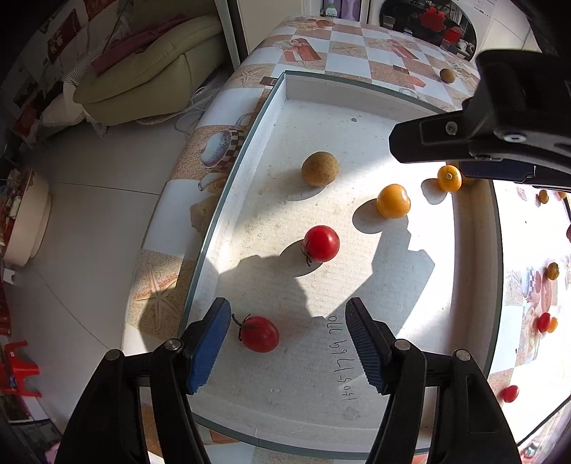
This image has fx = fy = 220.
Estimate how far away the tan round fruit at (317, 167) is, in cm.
15.7
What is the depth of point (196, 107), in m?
0.967
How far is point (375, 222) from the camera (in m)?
0.152
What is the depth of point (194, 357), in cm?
6.8
